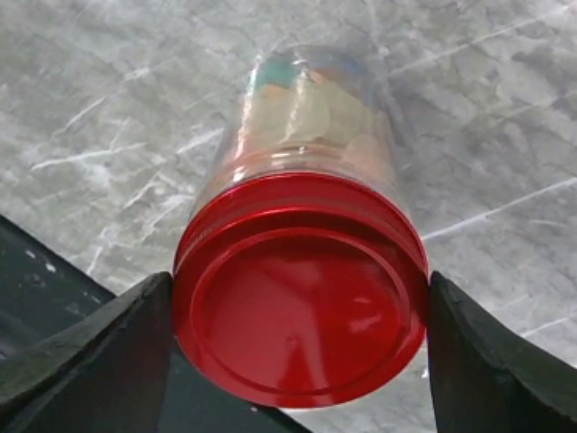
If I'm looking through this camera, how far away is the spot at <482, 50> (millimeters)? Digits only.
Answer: 242
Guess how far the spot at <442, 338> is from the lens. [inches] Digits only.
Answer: 4.9
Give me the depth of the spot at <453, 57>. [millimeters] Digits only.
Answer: 244
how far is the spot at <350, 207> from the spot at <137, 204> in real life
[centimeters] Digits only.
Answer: 16.8
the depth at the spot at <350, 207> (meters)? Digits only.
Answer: 0.136
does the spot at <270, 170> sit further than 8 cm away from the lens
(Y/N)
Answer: Y
